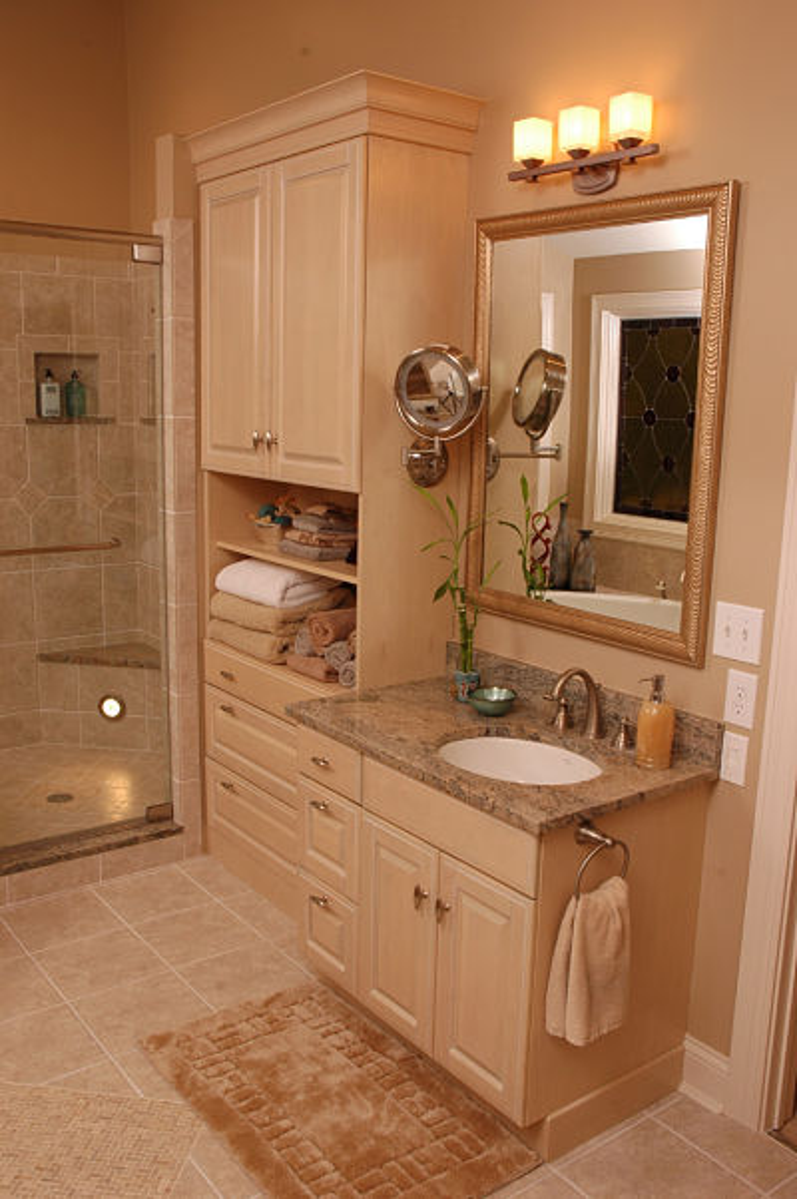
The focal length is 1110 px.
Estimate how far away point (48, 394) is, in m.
3.574
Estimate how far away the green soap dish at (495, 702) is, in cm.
289.5
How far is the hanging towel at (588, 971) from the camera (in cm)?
230.7
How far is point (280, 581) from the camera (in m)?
3.531
